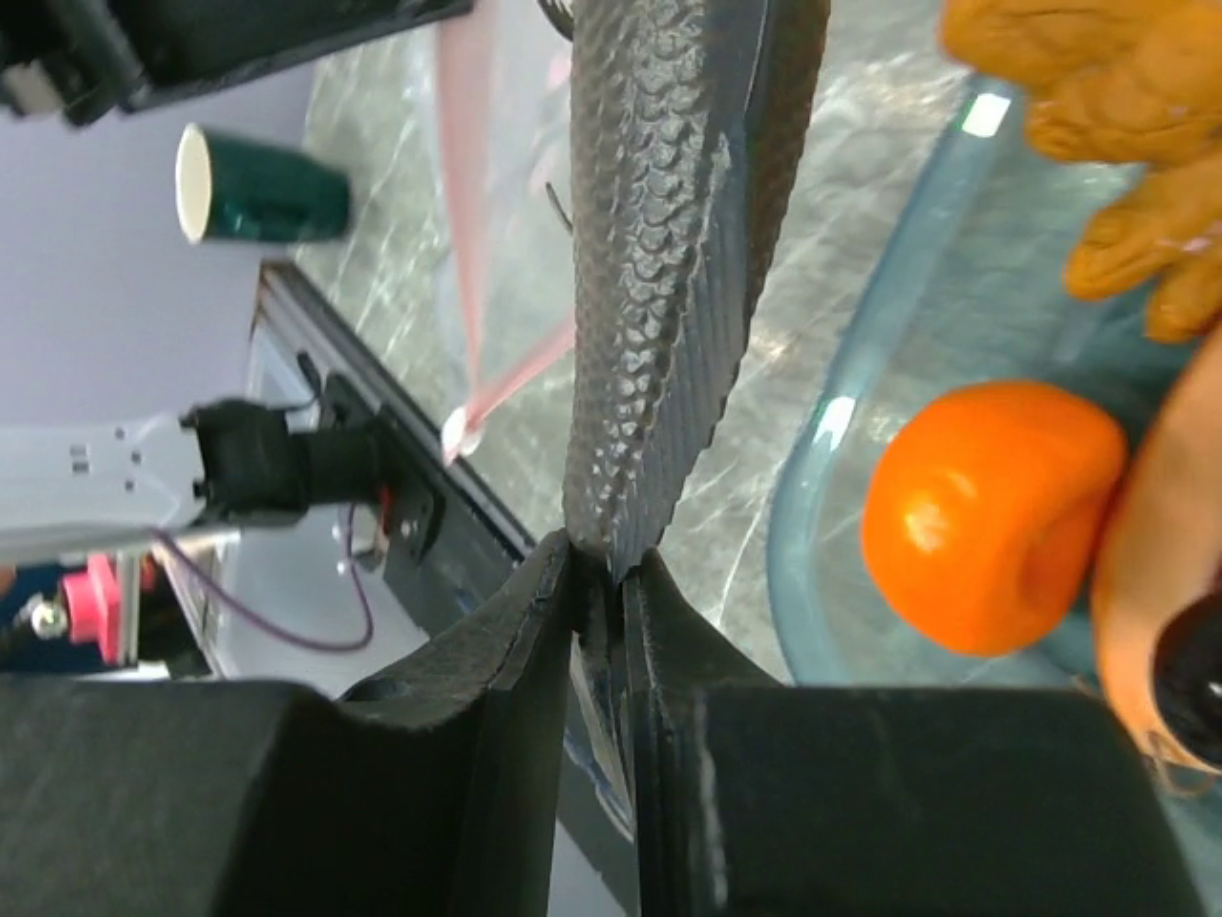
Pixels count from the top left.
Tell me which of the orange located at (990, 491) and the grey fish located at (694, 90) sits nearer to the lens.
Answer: grey fish
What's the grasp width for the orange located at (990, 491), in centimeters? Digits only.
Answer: 6.6
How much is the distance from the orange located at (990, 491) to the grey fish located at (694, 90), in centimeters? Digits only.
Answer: 15.2
